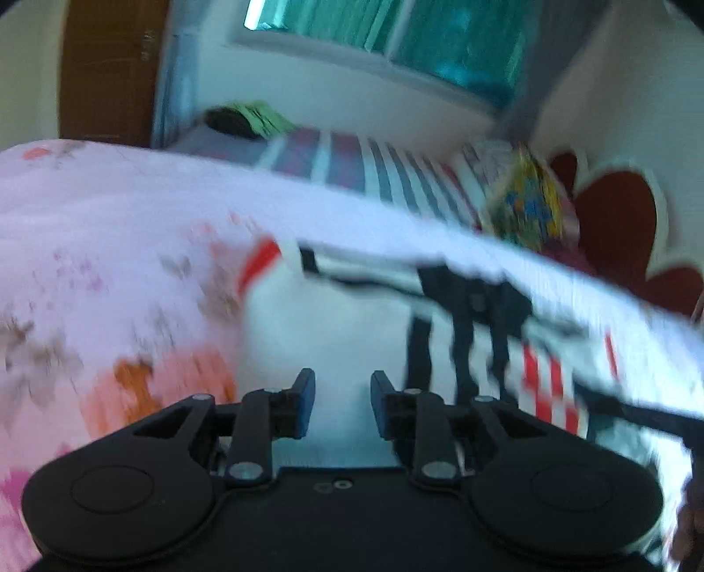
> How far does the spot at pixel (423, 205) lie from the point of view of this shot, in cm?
around 115.1 centimetres
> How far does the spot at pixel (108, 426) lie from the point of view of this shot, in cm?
around 14.0 centimetres
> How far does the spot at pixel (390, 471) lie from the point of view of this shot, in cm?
around 6.1 centimetres
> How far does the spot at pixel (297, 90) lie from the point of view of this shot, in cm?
around 143.8 centimetres
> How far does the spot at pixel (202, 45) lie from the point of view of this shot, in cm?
around 120.1 centimetres
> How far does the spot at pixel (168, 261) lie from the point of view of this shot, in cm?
around 24.6 centimetres
